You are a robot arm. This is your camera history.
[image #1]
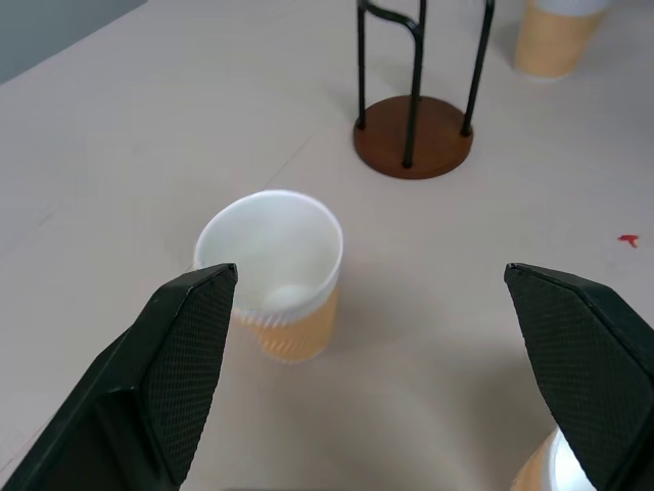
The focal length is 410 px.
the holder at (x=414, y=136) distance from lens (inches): 12.3
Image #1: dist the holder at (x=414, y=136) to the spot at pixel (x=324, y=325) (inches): 6.8
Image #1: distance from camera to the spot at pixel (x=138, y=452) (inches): 2.4
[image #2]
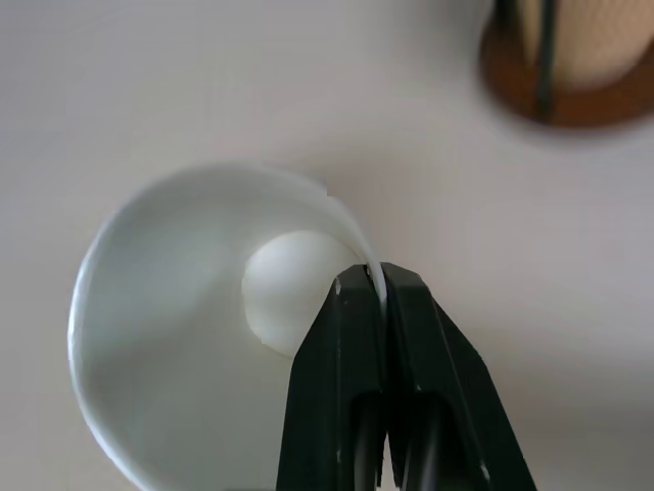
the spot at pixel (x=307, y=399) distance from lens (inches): 2.4
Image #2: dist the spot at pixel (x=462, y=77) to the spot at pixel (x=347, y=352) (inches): 8.9
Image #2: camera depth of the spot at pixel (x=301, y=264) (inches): 5.2
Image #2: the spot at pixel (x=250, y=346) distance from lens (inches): 5.5
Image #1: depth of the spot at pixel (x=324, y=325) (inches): 8.6
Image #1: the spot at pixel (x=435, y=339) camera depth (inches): 9.8
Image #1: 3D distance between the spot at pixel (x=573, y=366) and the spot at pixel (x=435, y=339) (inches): 7.0
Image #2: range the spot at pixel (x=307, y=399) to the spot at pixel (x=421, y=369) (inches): 0.7
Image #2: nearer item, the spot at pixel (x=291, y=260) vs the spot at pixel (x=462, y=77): spot at pixel (x=291, y=260)
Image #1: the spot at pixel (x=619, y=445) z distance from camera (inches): 2.5
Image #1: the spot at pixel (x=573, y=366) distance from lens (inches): 3.0
